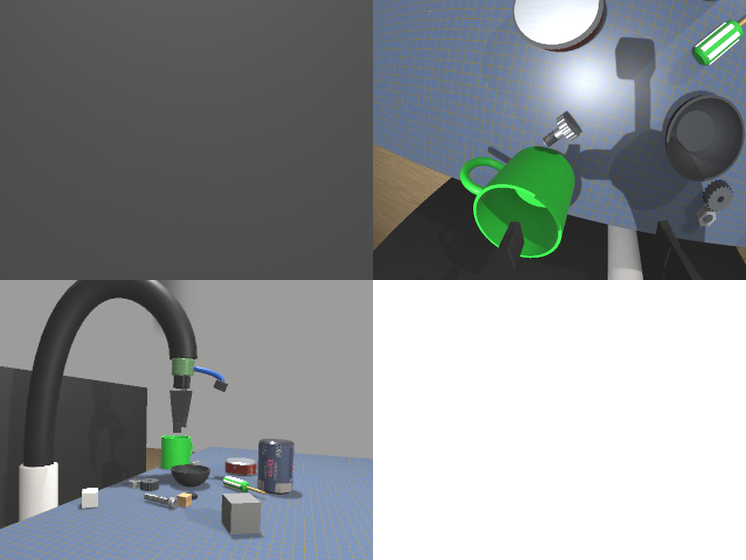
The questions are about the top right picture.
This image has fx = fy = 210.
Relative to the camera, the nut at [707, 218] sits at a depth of 22.6 cm.
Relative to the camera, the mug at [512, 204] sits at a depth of 25.1 cm.
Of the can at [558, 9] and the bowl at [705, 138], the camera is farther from the bowl.
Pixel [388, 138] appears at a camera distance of 30.4 cm.
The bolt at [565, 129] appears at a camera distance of 20.5 cm.
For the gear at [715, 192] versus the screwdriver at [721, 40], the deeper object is the gear.
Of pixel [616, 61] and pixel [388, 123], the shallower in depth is pixel [616, 61].
